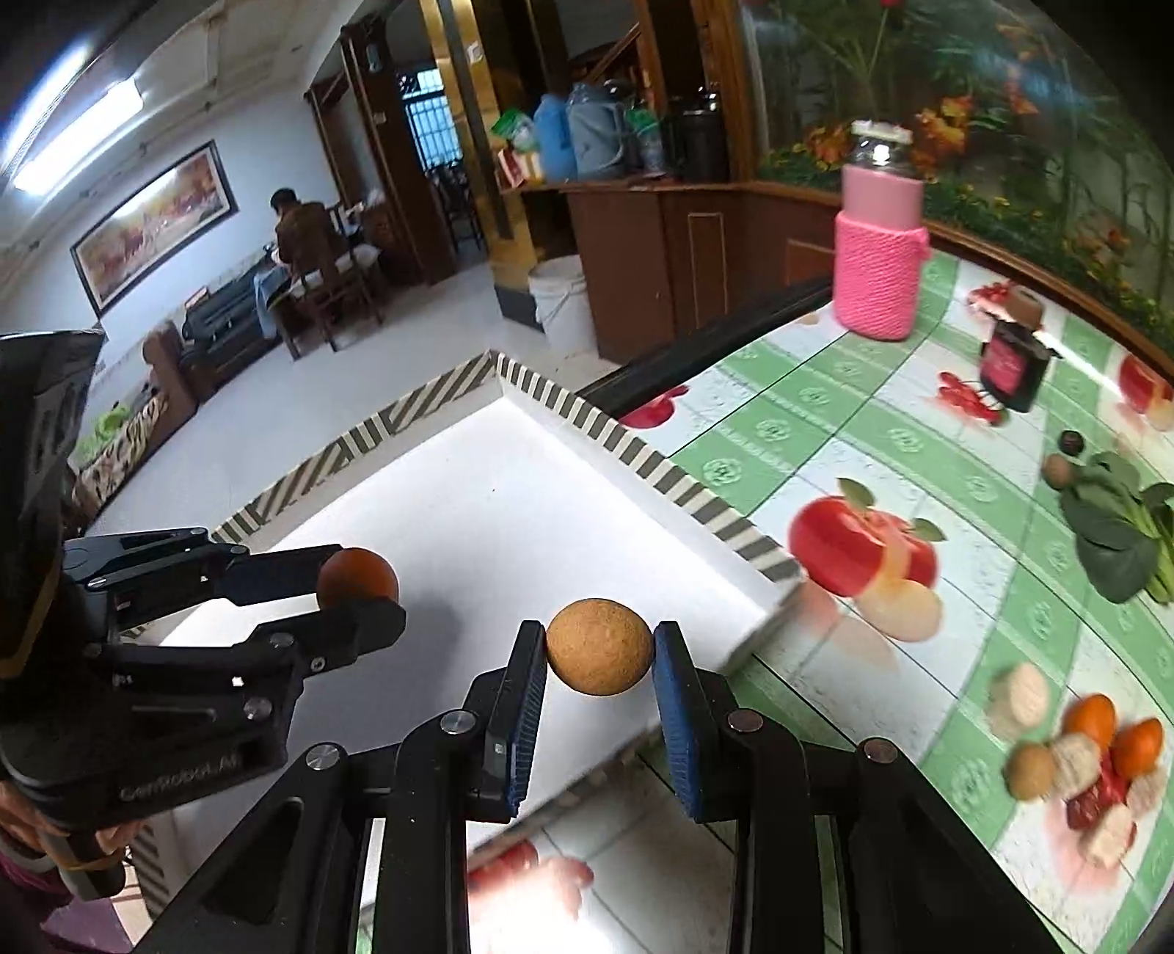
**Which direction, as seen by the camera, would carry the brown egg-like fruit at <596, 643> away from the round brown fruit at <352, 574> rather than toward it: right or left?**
right

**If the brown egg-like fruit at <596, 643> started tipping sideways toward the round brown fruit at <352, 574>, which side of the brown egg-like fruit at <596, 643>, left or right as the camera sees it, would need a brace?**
left

